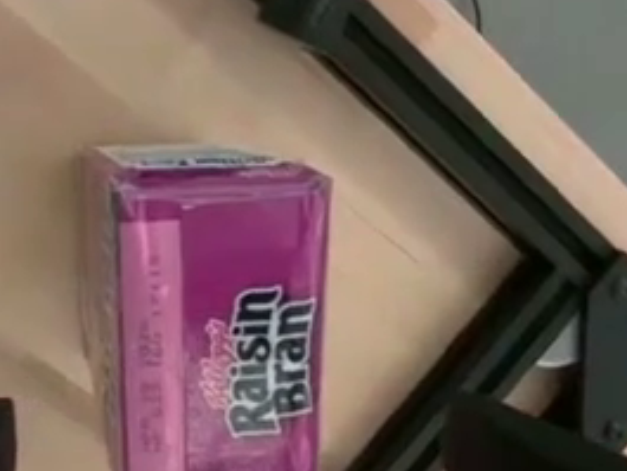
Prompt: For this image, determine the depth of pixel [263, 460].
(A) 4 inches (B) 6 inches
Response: B

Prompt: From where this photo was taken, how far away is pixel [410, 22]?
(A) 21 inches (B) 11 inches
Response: B

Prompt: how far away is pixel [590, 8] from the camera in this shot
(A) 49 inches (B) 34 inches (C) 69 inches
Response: A

